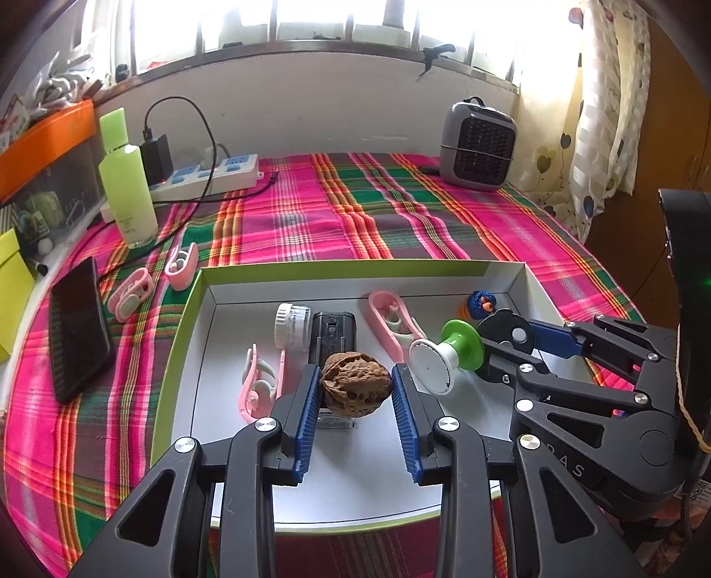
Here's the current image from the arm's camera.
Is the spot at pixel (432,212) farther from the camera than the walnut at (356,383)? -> yes
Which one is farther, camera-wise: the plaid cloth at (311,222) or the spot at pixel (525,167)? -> the spot at pixel (525,167)
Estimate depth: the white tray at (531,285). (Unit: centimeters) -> 18.0 cm
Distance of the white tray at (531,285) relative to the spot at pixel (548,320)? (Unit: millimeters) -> 32 mm
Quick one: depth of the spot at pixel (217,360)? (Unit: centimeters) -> 15.2 cm
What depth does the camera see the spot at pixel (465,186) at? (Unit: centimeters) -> 36.5 cm
